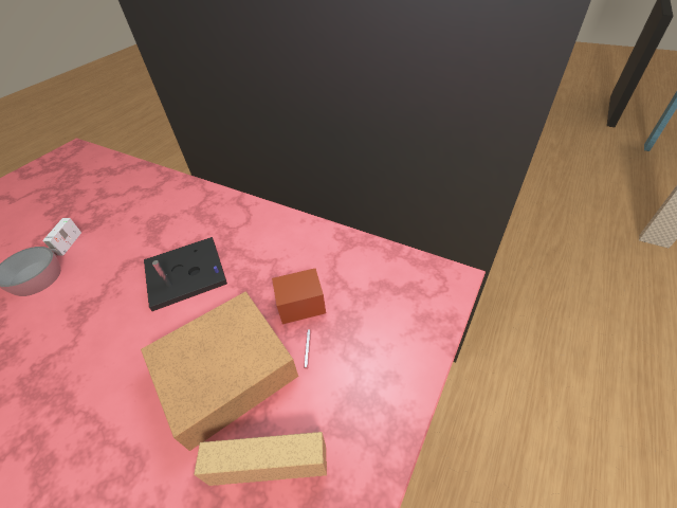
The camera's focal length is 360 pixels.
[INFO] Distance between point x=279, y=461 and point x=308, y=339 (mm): 181
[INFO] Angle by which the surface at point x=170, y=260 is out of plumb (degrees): 89
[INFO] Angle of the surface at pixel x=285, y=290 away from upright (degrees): 90
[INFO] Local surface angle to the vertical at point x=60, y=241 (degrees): 0
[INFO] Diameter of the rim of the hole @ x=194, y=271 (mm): 21
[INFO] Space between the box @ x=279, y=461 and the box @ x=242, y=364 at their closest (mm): 23
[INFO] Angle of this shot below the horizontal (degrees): 47
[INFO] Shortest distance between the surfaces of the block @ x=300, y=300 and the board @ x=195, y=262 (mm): 97
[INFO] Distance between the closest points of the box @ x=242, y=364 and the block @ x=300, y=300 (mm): 24
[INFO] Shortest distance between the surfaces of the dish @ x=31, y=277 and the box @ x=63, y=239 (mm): 10
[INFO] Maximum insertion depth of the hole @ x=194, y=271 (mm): 9
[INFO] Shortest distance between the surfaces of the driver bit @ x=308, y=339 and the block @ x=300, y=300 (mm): 24
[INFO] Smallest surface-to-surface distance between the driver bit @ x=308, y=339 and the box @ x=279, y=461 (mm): 102
